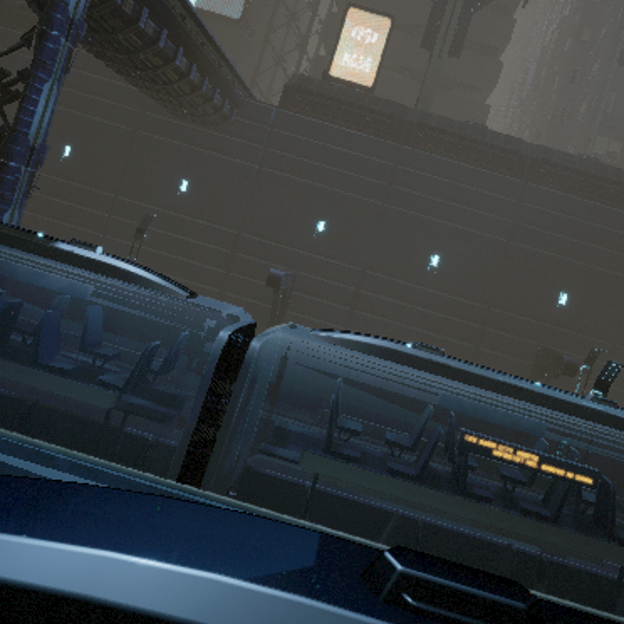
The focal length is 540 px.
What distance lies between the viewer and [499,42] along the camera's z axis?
3346cm

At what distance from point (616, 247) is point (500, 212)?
554 centimetres

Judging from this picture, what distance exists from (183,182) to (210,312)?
6.18m

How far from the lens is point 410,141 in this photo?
79.1ft

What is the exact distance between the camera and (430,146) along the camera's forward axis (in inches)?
953

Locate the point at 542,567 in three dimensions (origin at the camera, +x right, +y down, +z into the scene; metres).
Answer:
(3.82, 4.16, 8.87)

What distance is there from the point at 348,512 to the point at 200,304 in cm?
1735

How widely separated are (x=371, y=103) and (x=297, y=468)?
17.3 meters

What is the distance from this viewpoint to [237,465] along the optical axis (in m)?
9.14

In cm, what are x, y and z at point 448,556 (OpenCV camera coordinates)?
(245, 424, 969)

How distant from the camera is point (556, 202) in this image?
23099 mm

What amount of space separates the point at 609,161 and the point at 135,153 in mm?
28001

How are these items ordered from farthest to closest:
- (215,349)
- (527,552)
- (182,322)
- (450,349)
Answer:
(182,322) > (450,349) > (527,552) > (215,349)

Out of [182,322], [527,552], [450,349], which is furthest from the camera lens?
[182,322]

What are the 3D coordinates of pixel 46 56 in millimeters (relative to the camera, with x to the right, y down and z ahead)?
(-5724, -5622, 11942)

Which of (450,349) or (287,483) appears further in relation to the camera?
(450,349)

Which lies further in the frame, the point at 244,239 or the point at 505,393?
the point at 244,239

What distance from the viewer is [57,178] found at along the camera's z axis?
2590 cm

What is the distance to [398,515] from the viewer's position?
29.6 ft

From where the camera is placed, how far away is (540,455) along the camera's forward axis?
7000mm

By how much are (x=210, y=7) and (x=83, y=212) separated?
59.5 ft

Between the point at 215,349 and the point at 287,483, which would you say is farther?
the point at 287,483

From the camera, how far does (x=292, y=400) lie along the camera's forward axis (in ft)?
74.4
